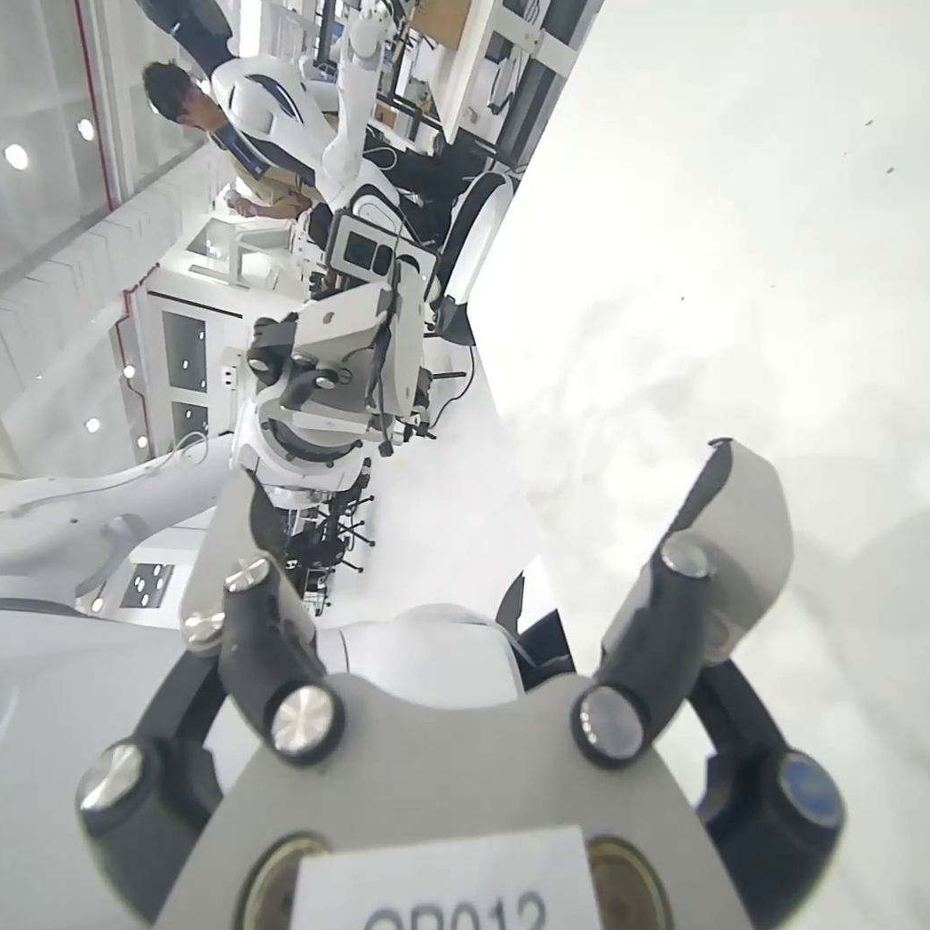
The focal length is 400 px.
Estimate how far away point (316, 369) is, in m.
0.171
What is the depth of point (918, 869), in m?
0.118
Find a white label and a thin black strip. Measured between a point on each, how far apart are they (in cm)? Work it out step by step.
White label: pixel (525, 884), depth ≈ 4.1 cm
Thin black strip: pixel (150, 291), depth ≈ 469.2 cm
Difference in the image plane ≈ 429.7 cm
Depth difference = 469.2 - 4.1 = 465.1 cm
Straight-line distance = √(difference in the image plane² + depth difference²) = √(429.7² + 465.1²) = 633.2 cm
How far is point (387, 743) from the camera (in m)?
0.054
